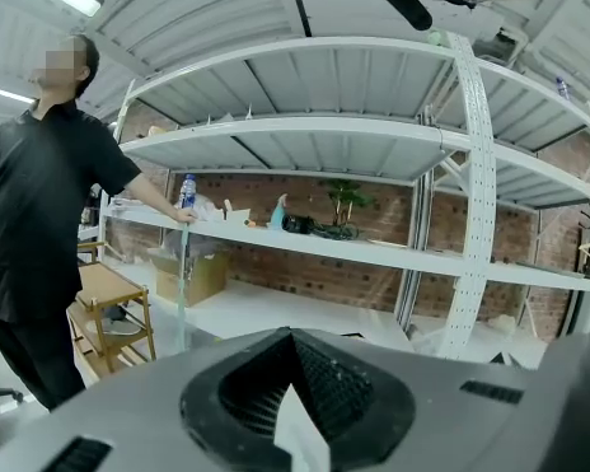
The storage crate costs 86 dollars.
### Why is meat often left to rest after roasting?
So the juices stay in the meat

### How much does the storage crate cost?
The storage crate costs 86 dollars.

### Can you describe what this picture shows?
A wide-angle view shows a person in dark clothes standing beside white metal shelves that hold a few items, with a brick wall behind and a gripper in the foreground.

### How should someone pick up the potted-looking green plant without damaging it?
Support it gently from the base

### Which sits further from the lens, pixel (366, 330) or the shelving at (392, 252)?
pixel (366, 330)

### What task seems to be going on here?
Possibly handling items on the shelves

